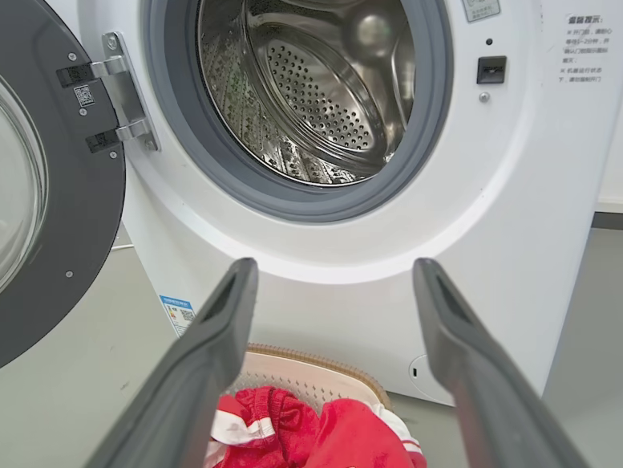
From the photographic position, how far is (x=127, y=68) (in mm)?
482

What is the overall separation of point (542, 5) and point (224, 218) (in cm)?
42.3

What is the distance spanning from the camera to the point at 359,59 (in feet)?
2.421

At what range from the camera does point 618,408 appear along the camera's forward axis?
0.547 m

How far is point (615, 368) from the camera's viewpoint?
604mm

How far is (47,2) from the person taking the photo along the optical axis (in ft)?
1.482

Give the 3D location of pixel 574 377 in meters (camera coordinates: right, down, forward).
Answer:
(0.423, 0.232, 0.604)

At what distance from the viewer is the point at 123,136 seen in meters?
0.496

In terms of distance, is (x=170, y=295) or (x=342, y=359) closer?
(x=342, y=359)

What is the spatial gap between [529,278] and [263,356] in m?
0.354

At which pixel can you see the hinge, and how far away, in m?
[119,91], 0.487 m

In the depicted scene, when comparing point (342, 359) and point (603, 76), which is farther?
point (342, 359)

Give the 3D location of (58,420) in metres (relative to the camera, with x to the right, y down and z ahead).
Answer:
(-0.446, 0.328, 0.687)

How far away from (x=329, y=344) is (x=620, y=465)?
1.385 feet

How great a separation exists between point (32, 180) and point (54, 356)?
1.848 ft

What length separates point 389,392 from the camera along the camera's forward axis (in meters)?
0.630

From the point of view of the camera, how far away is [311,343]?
59.9 centimetres

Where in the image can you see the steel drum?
(315, 67)

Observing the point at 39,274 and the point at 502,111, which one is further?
the point at 39,274
